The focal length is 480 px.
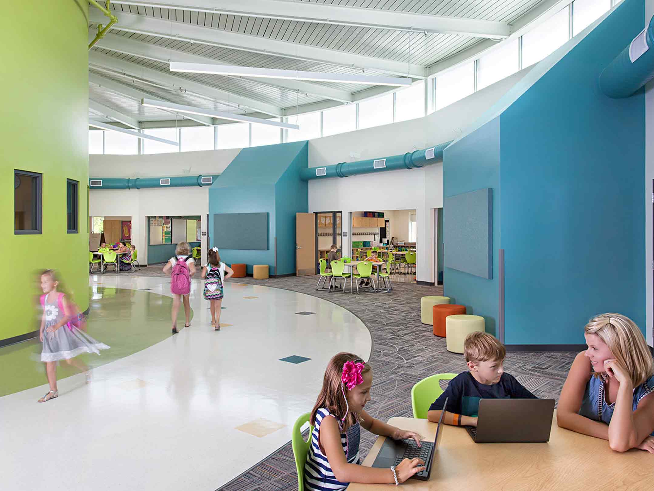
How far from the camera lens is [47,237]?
6543 millimetres

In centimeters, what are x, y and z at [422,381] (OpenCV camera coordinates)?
(48, 68, 240)

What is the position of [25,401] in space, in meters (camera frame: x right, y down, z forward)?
(-2.50, 1.29, 3.90)

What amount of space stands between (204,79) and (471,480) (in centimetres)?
1361

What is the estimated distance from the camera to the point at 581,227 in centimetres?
563

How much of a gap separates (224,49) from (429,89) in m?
5.26

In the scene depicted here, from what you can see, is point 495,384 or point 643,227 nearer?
point 495,384

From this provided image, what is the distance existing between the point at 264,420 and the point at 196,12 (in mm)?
8354

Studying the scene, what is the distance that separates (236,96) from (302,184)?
3387 mm

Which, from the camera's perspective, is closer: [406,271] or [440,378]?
[440,378]

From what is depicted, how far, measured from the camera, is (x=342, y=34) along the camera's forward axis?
1021cm

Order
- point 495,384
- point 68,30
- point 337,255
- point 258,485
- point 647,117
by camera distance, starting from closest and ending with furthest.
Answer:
point 495,384 → point 258,485 → point 647,117 → point 68,30 → point 337,255

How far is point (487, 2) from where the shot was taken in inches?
341

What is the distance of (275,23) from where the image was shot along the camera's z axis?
31.6 feet

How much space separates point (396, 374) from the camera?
4.75 metres

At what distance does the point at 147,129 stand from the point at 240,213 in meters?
6.14

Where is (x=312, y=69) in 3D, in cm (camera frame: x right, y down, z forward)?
(-38, -467, 1271)

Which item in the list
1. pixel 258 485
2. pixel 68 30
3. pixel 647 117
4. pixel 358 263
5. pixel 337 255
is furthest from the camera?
pixel 337 255

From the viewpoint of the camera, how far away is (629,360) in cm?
180

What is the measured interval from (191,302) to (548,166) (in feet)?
22.9

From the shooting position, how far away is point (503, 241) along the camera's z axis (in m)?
5.66

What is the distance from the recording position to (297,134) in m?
15.9

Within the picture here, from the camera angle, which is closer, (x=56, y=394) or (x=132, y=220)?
(x=56, y=394)
